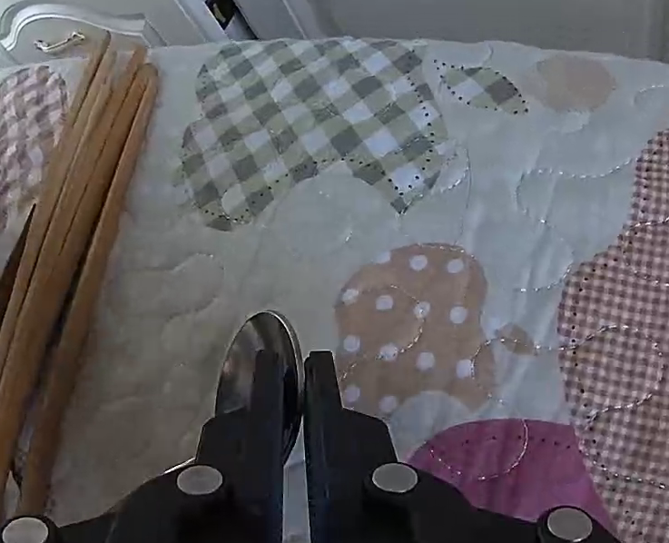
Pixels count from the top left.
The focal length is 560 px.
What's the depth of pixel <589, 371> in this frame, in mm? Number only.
127

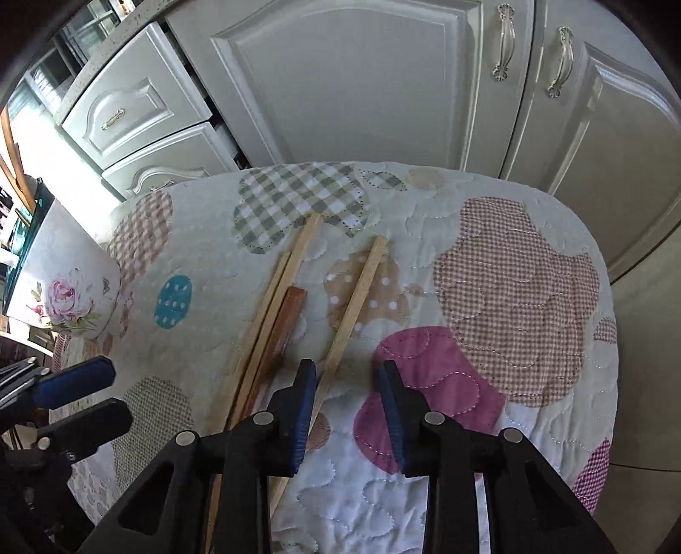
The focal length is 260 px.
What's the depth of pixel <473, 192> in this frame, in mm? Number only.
151

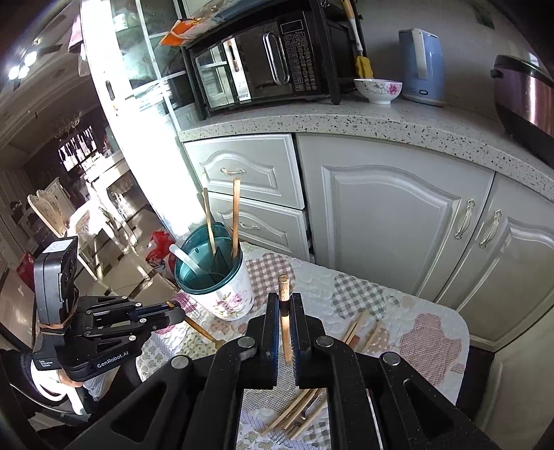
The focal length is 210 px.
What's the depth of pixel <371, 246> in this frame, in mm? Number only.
552

